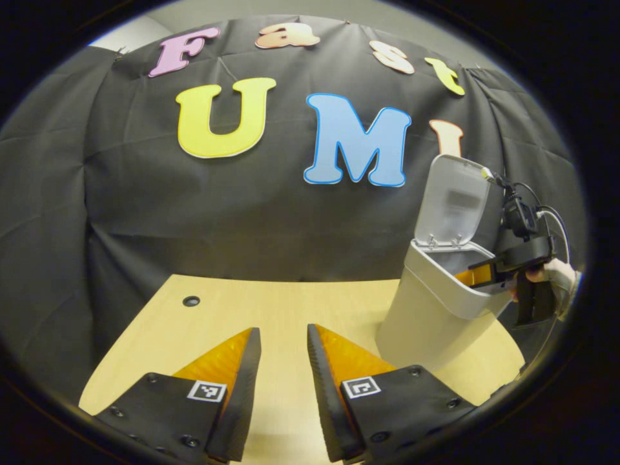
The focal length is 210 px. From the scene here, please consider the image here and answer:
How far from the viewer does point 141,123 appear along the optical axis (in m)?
0.423

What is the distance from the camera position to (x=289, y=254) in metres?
0.670

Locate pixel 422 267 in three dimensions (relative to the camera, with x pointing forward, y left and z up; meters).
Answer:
(0.327, -0.204, -0.069)

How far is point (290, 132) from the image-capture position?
53.9 cm

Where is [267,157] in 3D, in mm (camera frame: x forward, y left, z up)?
(554, 118, 246)

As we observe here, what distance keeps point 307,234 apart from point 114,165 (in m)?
0.753

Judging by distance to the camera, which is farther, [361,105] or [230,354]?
[361,105]

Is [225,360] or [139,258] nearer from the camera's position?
[225,360]

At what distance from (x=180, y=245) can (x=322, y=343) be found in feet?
2.178

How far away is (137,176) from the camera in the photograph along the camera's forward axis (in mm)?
487

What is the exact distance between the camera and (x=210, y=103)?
461 millimetres

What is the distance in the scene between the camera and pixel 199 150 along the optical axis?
50.7 centimetres

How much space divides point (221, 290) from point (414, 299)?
57.2 centimetres

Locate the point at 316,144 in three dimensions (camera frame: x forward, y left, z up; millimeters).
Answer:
(559, -26, 290)

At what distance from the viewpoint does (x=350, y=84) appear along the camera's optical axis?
50.2cm

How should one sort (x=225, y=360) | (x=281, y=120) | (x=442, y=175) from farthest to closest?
(x=281, y=120), (x=442, y=175), (x=225, y=360)

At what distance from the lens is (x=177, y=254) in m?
0.610

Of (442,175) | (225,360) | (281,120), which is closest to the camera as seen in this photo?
(225,360)

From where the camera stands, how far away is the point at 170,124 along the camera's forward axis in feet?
1.495

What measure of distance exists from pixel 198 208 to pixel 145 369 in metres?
0.542

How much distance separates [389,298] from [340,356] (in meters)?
0.660

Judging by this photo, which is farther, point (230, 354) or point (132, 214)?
point (132, 214)

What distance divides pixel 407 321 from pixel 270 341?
32.9 cm
